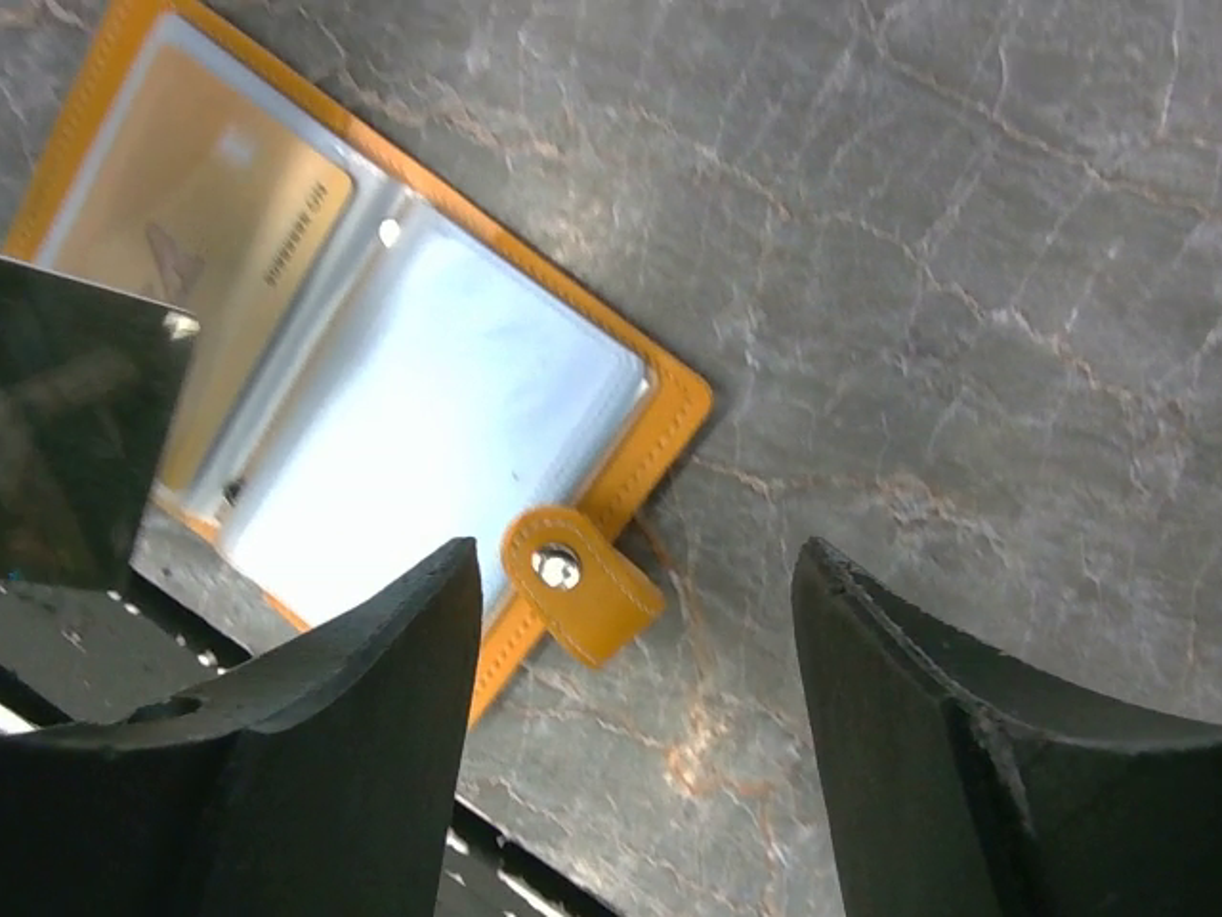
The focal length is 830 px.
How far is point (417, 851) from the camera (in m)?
0.104
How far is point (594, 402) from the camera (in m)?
0.170
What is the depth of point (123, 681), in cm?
21.4
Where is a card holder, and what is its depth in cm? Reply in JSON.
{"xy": [426, 402], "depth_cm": 17.8}
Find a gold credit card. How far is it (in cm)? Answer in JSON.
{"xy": [212, 205], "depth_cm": 17.9}
